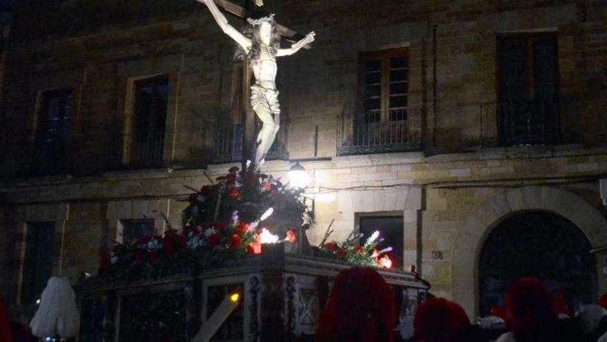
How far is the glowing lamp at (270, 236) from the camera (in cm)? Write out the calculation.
Endpoints: (258, 236), (278, 237)
Real size ≈ 22.1 cm
Size in pixels = √((278 - 258)² + (237 - 236)²) = 20 px
Focal length ≈ 790 px
Depth = focal length × real size / size in pixels = 790 × 22.1 / 20 = 873.0 cm
